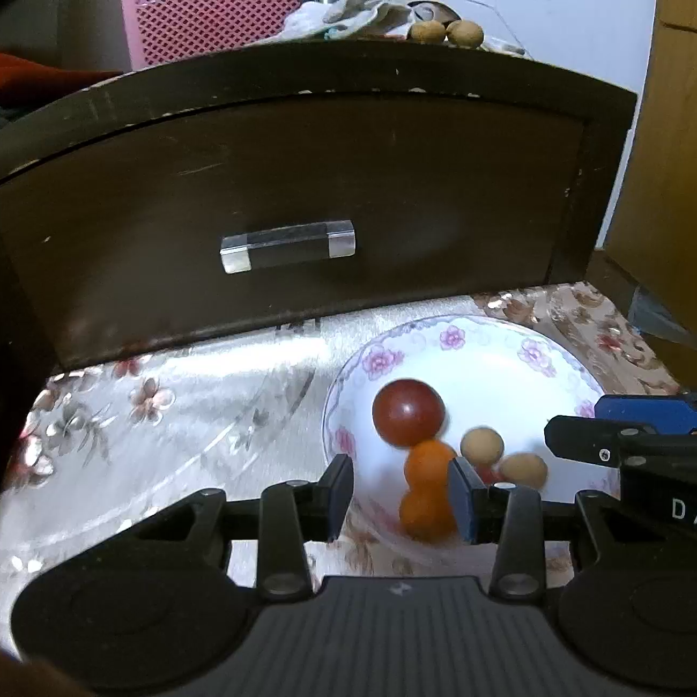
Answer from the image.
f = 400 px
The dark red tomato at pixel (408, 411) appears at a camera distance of 21.5 centimeters.
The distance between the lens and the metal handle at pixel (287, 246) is 23.6 centimeters.
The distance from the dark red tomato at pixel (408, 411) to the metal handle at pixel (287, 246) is 12.7 centimeters.
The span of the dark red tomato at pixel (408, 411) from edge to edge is 4.1 centimeters.
